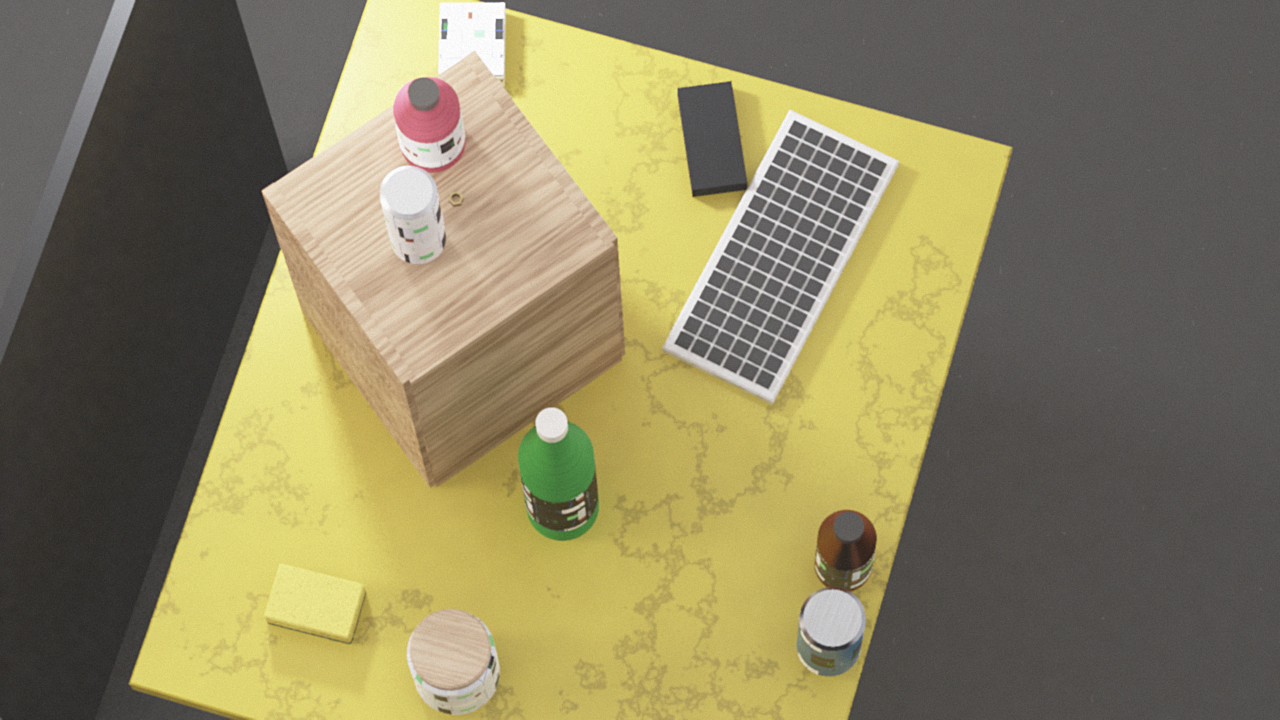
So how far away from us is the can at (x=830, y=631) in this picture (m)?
approx. 3.67m
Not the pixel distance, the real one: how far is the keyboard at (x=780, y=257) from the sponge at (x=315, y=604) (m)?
approx. 0.61m
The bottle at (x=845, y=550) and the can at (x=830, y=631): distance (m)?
approx. 0.08m
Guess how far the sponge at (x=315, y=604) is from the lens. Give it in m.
approx. 3.78m
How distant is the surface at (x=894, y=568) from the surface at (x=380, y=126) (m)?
approx. 1.29m
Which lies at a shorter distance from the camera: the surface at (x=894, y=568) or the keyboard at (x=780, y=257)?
the keyboard at (x=780, y=257)
